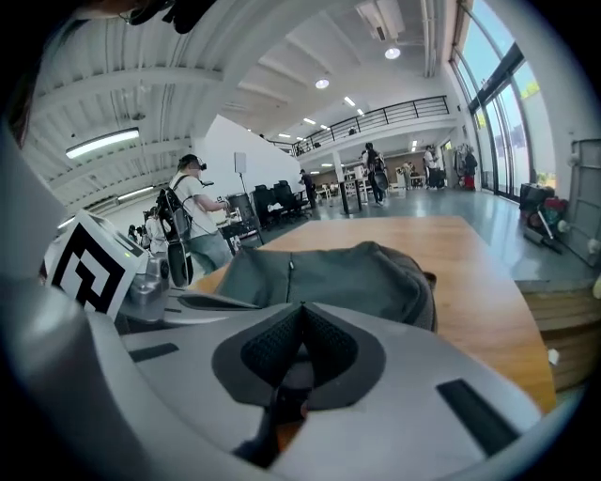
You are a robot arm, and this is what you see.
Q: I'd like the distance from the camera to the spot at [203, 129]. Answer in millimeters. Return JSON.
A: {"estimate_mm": 1942}
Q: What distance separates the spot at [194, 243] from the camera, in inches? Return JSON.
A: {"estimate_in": 41.2}
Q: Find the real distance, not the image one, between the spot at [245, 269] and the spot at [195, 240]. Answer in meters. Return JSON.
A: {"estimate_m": 1.079}
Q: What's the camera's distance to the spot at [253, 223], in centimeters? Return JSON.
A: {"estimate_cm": 177.6}
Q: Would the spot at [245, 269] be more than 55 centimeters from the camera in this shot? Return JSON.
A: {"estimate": false}
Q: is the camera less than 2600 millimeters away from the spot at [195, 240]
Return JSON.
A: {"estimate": true}
